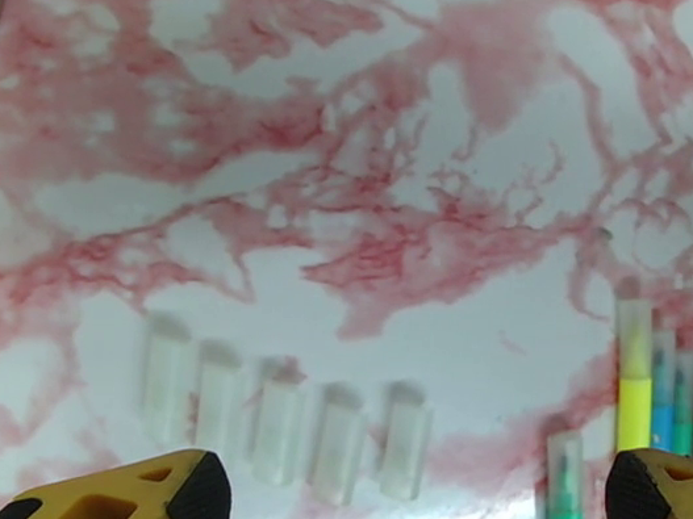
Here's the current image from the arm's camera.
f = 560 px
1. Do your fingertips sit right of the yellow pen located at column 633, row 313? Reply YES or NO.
NO
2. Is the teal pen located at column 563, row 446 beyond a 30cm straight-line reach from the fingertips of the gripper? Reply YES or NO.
NO
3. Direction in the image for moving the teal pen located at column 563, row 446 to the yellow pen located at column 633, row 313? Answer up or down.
Up
